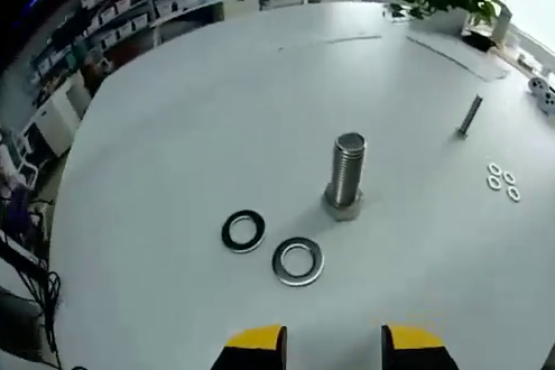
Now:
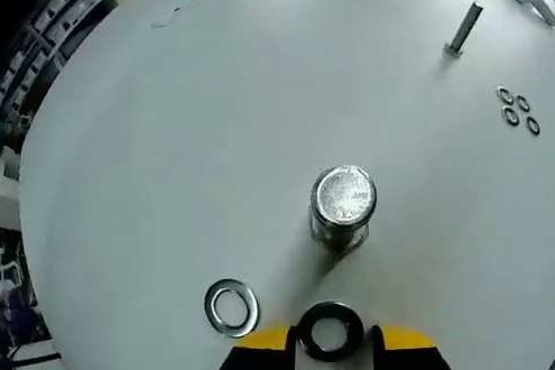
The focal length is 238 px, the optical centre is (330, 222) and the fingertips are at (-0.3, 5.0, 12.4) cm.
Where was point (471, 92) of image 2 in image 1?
[467, 163]
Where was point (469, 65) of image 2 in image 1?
[471, 146]
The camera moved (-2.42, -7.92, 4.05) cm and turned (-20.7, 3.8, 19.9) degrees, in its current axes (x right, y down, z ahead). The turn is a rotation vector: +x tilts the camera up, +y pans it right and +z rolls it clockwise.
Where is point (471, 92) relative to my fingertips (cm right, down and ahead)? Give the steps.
Same point in image 1: (467, 163)
Lens distortion: too large to triangulate
Depth by eye: about 14.7 cm
Right of the camera: about 11.4 cm
Down from the camera: about -10.5 cm
From the fingertips = (right, down, depth) - fingertips = (11.4, -10.5, 14.7) - (-0.3, 5.0, 12.4) = (11.7, -15.5, 2.3) cm
Would closing now pinch that exact spot? no
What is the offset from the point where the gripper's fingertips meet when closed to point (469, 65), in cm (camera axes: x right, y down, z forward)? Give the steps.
Same point in image 1: (471, 146)
Lens distortion: too large to triangulate
Depth by eye: about 15.1 cm
Right of the camera: about 12.3 cm
Down from the camera: about -14.0 cm
From the fingertips = (right, down, depth) - fingertips = (12.3, -14.0, 15.1) - (-0.3, 5.0, 12.4) = (12.6, -19.0, 2.7) cm
Would closing now pinch that exact spot? no
